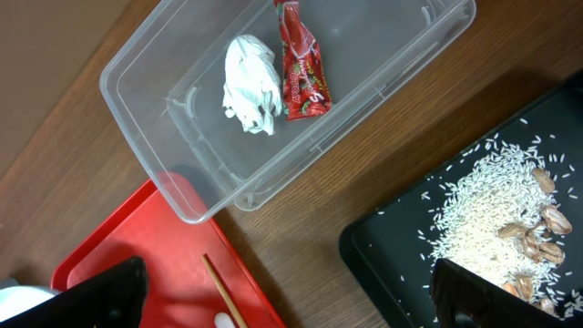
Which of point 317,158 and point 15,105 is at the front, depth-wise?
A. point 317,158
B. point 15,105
A.
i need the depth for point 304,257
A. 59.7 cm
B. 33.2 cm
B.
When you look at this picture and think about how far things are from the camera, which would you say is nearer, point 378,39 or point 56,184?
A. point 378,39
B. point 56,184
A.
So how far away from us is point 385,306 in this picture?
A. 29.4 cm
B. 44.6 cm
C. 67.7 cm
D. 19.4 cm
A.
